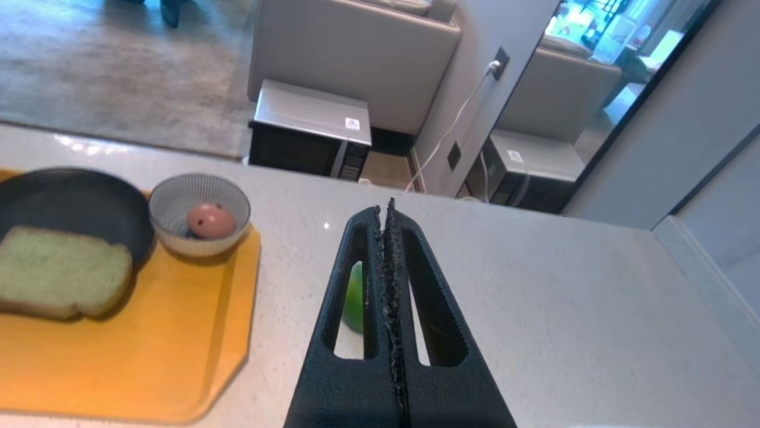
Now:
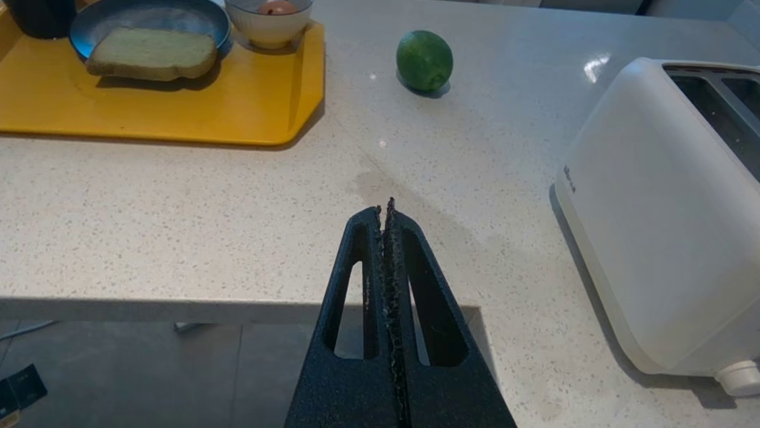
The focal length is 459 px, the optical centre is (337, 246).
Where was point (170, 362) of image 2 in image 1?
out of view
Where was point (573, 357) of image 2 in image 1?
out of view
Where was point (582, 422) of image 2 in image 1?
out of view
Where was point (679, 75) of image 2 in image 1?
out of view
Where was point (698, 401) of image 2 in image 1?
out of view
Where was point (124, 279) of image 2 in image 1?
out of view
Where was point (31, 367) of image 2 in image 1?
out of view
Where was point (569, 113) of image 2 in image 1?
[509, 360]
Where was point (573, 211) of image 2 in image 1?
out of view
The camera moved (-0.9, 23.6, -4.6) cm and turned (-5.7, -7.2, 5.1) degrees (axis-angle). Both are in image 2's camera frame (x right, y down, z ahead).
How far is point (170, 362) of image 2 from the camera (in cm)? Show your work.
In image 1: out of view, so can't triangulate
Depth by eye ~ 123.3 cm
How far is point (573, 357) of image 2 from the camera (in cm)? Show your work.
In image 1: out of view, so can't triangulate
Depth by eye ~ 37.3 cm
